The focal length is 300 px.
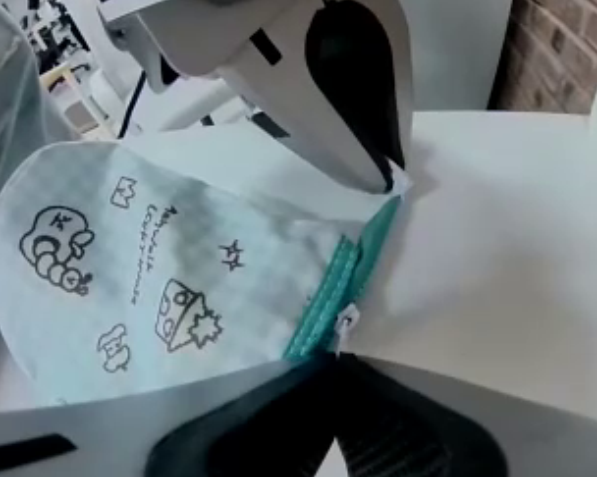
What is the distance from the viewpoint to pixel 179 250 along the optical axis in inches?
4.83

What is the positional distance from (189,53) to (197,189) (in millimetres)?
79

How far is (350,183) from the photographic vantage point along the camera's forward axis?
146 millimetres

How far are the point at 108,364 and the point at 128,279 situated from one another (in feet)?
0.127

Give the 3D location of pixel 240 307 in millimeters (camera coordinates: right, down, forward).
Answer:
(-23, 27, 115)

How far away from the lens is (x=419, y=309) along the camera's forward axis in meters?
0.123

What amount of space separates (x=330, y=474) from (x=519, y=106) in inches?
27.92

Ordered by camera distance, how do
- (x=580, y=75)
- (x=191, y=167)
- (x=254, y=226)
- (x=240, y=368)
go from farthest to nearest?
(x=580, y=75), (x=191, y=167), (x=254, y=226), (x=240, y=368)

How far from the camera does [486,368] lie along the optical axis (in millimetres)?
103

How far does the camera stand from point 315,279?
11.9 cm

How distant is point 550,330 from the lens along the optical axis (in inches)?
3.95

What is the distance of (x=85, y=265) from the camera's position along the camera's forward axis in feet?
0.417

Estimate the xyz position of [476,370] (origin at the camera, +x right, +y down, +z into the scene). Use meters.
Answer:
(0.070, 0.055, 0.103)

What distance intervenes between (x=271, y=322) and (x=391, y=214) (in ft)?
0.255

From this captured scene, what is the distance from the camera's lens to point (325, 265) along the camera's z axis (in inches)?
4.76

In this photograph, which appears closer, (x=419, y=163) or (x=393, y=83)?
(x=393, y=83)

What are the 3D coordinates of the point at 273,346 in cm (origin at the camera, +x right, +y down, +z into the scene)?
(-0.9, 4.0, 10.8)

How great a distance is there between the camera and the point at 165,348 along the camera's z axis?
11.4 centimetres

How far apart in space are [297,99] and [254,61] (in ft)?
0.072

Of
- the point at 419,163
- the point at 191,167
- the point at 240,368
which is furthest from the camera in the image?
the point at 191,167

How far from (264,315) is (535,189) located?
0.158 metres

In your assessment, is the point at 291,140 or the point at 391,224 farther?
the point at 391,224

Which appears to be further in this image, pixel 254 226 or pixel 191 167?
pixel 191 167
